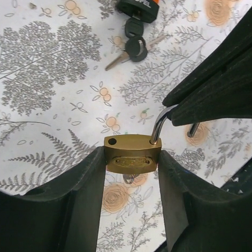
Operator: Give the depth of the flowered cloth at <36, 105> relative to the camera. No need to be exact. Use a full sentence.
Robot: From the viewpoint of this photo, the flowered cloth at <36, 105> is 22 cm away.
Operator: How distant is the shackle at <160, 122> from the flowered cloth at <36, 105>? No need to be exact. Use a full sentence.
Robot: Measured in 3D, the distance from the flowered cloth at <36, 105> to the shackle at <160, 122> is 15 cm.
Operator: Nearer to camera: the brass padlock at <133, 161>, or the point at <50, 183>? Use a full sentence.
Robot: For the brass padlock at <133, 161> versus the point at <50, 183>, closer to the camera is the point at <50, 183>.
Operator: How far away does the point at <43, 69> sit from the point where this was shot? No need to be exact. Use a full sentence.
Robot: The depth of the point at <43, 69> is 22 cm.
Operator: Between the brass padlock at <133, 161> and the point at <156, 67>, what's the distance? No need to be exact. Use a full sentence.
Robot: The vector from the brass padlock at <133, 161> to the point at <156, 67> has a length of 16 cm.
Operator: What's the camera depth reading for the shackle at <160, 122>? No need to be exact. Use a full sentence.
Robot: The distance between the camera and the shackle at <160, 122> comes out to 13 cm.
